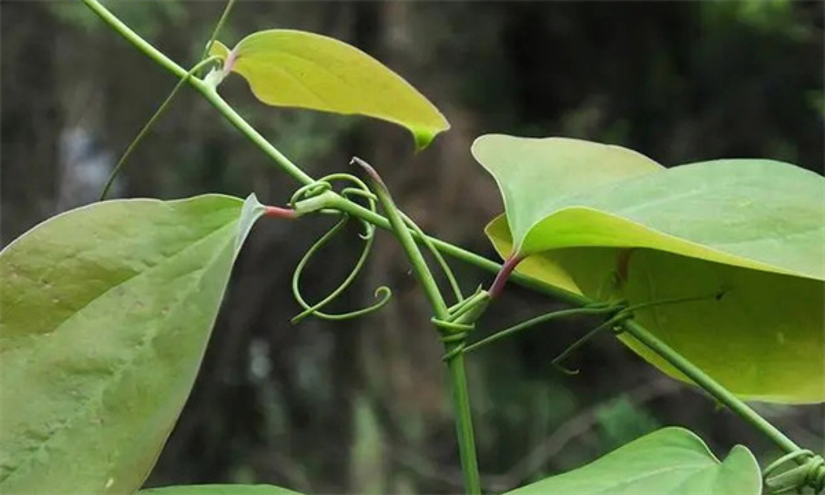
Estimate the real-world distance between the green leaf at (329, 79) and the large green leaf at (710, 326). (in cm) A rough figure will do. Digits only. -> 11
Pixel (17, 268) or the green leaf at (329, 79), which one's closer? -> pixel (17, 268)
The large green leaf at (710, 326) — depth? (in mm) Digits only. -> 381
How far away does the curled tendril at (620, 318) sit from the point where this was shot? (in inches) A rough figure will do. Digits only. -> 14
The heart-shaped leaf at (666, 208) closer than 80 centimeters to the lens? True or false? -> True.
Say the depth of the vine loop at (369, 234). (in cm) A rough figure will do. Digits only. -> 37
